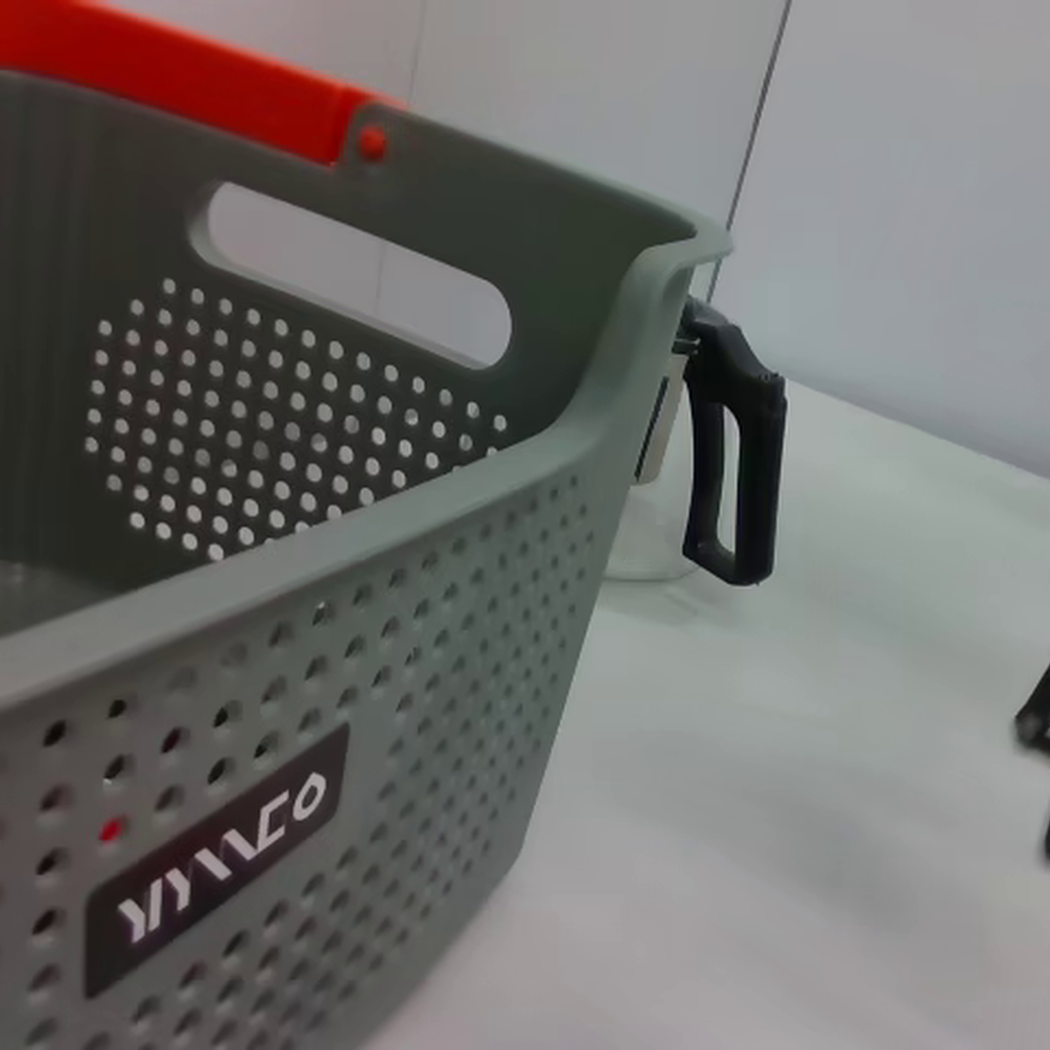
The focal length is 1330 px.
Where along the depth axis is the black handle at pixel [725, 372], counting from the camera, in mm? 542 millimetres
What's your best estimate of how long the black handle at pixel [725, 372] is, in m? 0.109 metres
